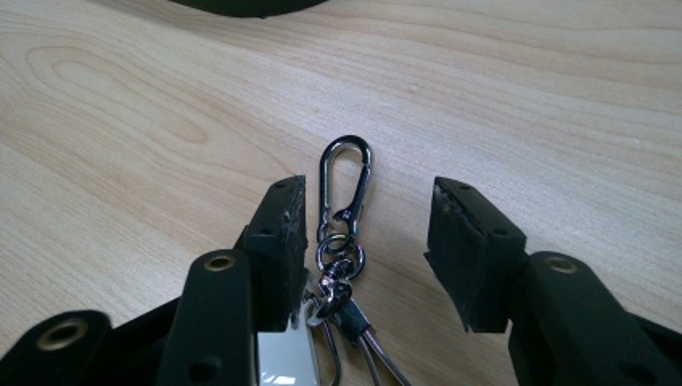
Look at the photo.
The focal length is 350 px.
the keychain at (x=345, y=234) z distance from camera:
12.9 cm.
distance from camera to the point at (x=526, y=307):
6.8 cm.
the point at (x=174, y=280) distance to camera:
13.3 cm.
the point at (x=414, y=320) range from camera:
11.8 cm.
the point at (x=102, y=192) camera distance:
15.1 cm.
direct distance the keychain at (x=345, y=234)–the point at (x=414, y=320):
3.8 cm.
